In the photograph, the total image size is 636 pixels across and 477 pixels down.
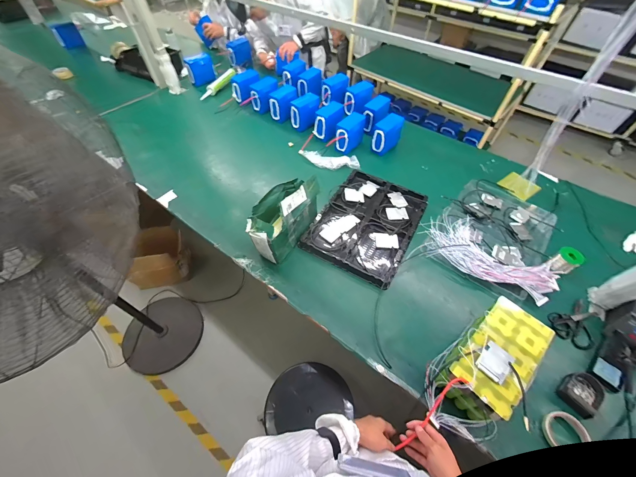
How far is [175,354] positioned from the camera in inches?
54.30

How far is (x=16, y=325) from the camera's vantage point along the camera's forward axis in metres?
0.687

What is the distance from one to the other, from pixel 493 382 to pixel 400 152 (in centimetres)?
120.2

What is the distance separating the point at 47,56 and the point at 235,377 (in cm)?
239.0

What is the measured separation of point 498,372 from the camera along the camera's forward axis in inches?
24.11

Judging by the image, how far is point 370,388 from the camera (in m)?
1.381

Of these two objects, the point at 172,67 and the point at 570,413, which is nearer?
the point at 570,413

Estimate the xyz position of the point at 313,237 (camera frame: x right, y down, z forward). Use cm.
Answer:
(-1.6, -0.5, 100.8)

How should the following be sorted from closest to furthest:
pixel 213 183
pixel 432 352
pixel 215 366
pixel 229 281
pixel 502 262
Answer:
pixel 432 352 < pixel 502 262 < pixel 213 183 < pixel 215 366 < pixel 229 281

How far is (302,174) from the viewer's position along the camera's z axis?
1.236 meters

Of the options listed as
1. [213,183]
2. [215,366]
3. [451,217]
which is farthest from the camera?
[215,366]

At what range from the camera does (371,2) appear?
2.105 metres

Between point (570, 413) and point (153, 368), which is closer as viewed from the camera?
point (570, 413)

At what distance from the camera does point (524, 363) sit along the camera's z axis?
2.085 feet

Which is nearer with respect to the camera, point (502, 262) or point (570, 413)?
point (570, 413)

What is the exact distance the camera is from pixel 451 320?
2.818 ft

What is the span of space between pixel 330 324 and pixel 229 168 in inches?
35.48

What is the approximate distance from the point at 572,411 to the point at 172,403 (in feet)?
4.818

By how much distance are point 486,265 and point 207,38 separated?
7.591 feet

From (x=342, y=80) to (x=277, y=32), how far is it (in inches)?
24.00

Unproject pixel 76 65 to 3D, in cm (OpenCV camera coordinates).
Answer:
(-162.7, -116.6, 181.8)

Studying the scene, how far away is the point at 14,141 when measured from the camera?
2.046ft

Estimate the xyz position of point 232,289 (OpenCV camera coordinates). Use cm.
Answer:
(-50.3, 29.6, 158.2)
